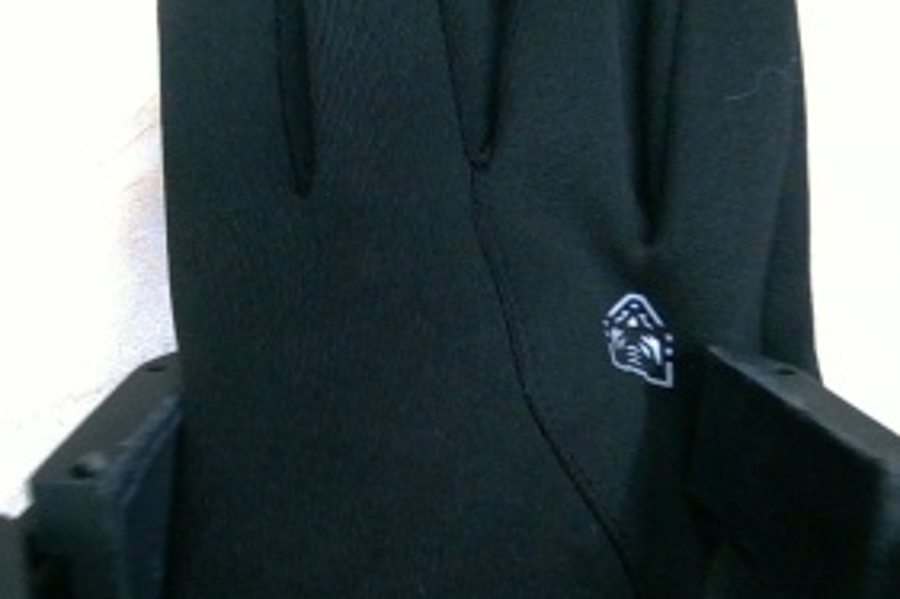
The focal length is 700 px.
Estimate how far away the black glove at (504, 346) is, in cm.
9.7
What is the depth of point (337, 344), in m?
0.086
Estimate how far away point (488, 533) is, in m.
0.085
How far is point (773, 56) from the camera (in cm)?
9.9
